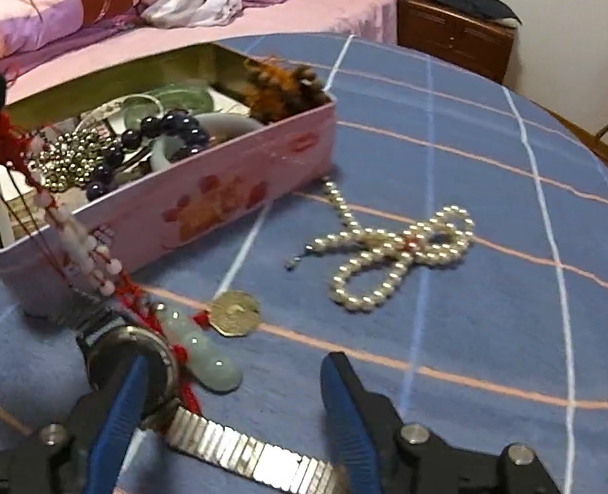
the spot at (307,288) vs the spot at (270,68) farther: The spot at (270,68).
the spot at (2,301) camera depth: 14.3 centimetres.
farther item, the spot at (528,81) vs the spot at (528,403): The spot at (528,81).
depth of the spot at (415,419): 13.8 centimetres.
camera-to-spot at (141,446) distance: 11.8 centimetres.
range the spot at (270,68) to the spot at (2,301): 20.4 centimetres.
